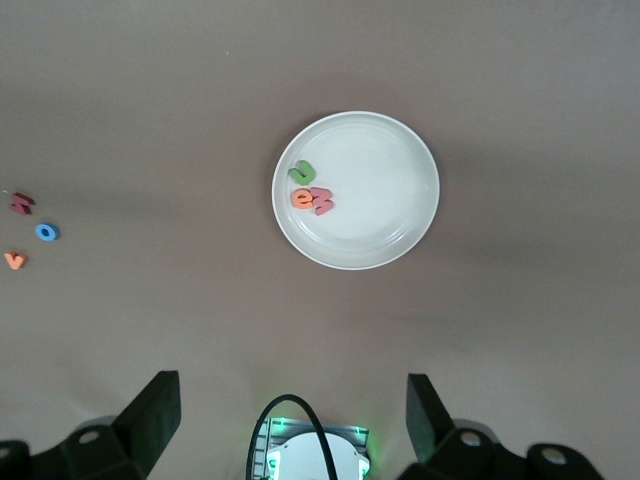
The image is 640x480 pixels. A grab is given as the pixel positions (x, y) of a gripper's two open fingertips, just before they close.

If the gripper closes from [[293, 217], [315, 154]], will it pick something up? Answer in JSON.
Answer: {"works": false, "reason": "too_narrow"}

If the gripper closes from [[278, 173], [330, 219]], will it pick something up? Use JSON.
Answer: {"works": false, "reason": "too_narrow"}

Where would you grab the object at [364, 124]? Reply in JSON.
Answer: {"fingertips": [[269, 206], [340, 196]]}

